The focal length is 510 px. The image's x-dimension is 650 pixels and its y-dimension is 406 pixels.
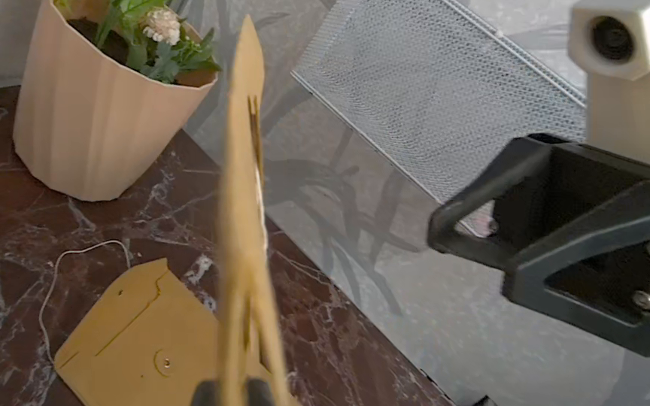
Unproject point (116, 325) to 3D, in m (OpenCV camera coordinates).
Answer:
(-0.200, 0.108, 0.475)

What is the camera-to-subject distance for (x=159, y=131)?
0.511 meters

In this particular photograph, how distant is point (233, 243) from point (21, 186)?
521 millimetres

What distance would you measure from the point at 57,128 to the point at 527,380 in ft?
2.243

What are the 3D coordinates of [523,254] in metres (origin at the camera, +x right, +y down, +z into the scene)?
(0.075, 0.017, 0.221)

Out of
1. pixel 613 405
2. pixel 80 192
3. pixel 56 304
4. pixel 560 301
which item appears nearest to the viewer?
pixel 560 301

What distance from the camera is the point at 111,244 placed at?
0.535 meters

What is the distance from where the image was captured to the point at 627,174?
25.2cm

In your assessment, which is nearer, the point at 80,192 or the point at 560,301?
the point at 560,301

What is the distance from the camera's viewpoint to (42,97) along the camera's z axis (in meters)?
0.462

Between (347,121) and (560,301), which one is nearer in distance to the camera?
(560,301)

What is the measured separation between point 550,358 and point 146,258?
1.792ft

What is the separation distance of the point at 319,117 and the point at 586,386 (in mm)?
476

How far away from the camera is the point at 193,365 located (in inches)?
20.07

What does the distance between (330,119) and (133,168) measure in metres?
0.336

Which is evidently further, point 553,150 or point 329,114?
point 329,114

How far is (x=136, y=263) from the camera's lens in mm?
543

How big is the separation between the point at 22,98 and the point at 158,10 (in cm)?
17.3

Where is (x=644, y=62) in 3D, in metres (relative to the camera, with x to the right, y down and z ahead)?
(0.128, -0.056, 0.228)

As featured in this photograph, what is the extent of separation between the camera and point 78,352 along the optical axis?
433 millimetres

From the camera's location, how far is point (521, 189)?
0.911 feet

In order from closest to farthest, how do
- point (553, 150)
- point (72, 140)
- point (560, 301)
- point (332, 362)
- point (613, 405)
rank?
point (560, 301) → point (553, 150) → point (72, 140) → point (332, 362) → point (613, 405)

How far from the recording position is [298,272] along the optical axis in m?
0.726
